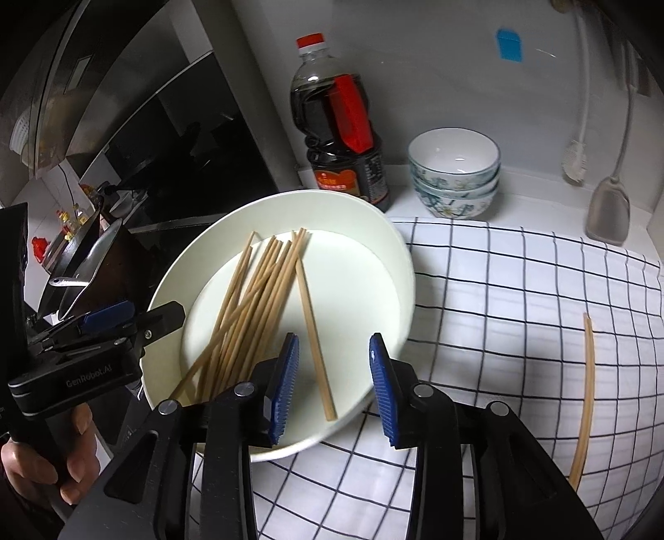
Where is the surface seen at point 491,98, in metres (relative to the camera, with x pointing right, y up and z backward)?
(0.211, 0.246, -0.223)

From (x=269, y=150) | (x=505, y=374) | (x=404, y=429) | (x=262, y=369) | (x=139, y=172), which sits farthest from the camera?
(x=139, y=172)

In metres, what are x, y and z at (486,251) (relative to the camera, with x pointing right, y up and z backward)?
(0.175, 0.036, -0.254)

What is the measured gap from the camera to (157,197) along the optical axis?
19.42 inches

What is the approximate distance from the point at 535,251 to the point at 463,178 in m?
0.124

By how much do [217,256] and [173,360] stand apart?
151 millimetres

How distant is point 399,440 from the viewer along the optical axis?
0.065 meters

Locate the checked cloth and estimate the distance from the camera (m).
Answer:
[498,290], 0.234 m

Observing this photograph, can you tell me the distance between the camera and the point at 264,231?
333 mm

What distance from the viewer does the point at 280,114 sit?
0.348 m

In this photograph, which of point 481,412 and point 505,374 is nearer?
point 481,412

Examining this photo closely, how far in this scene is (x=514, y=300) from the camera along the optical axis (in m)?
0.223

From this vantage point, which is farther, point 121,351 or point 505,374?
point 505,374

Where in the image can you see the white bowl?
[398,266]

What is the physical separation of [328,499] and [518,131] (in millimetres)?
486

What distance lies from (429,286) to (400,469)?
0.184 meters

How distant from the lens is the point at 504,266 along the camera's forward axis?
241 mm

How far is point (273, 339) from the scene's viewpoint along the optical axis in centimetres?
24.6

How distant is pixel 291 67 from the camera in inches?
10.75
